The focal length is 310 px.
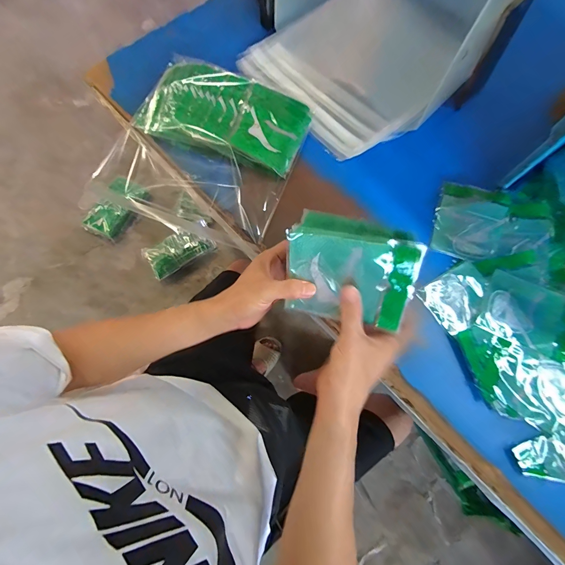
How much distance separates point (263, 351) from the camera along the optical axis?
109.4cm

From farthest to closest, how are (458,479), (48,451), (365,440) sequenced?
1. (458,479)
2. (365,440)
3. (48,451)

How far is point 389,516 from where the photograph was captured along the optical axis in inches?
39.31

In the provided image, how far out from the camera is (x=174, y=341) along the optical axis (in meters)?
0.41

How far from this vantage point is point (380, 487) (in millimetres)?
1006

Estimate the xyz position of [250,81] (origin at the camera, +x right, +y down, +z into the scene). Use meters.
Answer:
(-0.056, -0.356, 0.544)

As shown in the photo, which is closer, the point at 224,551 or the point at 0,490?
the point at 0,490

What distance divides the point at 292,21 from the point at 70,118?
1.54 meters

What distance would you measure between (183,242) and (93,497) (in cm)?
109.6

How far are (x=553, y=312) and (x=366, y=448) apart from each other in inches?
15.31

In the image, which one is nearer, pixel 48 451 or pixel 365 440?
pixel 48 451

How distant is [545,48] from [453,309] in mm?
523

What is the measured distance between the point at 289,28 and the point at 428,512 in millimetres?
1419

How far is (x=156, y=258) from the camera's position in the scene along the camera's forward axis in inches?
49.14

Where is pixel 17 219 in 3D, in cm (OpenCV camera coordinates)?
(-119.9, -28.4, 139.2)

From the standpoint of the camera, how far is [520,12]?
1.545 feet

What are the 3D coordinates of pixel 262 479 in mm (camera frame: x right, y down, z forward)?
(-29, 289, 451)

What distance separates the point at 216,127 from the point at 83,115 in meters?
1.56

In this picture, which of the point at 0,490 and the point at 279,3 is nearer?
the point at 0,490

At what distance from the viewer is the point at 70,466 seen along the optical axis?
9.45 inches

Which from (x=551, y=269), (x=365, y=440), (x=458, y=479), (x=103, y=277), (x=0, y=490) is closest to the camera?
(x=0, y=490)

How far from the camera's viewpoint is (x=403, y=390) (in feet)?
1.46

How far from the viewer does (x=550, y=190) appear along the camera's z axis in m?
0.51
